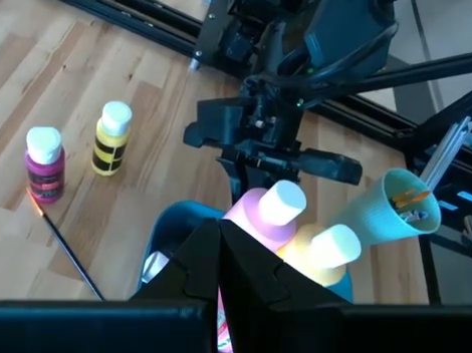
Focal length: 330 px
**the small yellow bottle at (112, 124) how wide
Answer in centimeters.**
roughly 3.0 centimeters

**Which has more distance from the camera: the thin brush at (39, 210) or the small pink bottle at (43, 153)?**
the thin brush

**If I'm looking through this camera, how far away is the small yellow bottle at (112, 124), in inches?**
roughly 12.0 inches

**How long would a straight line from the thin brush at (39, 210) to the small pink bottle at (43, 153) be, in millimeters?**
roughly 91 millimeters

